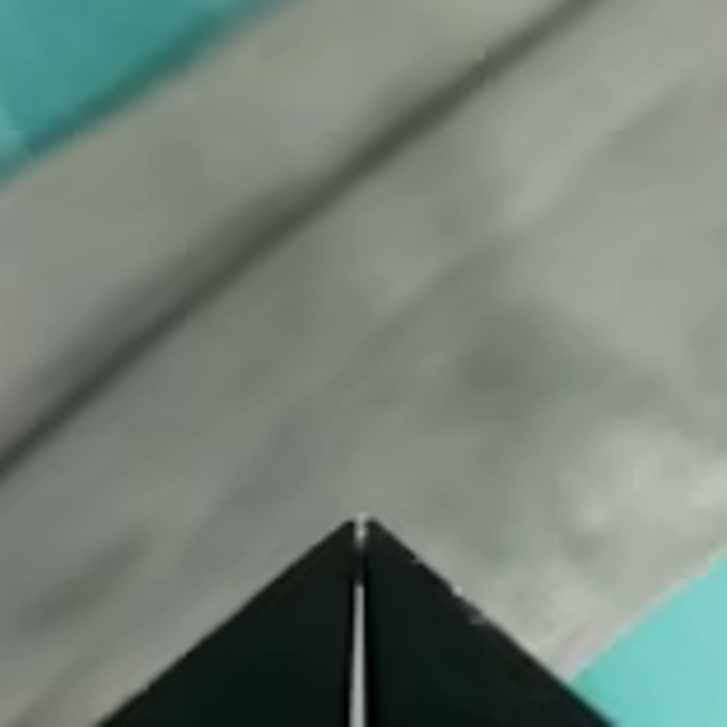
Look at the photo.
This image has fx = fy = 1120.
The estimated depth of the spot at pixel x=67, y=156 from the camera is 0.182 m.
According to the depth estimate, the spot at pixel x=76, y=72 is 0.181 m from the camera.
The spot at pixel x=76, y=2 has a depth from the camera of 0.180 m.
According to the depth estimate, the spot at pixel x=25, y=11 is 0.177 m from the camera.
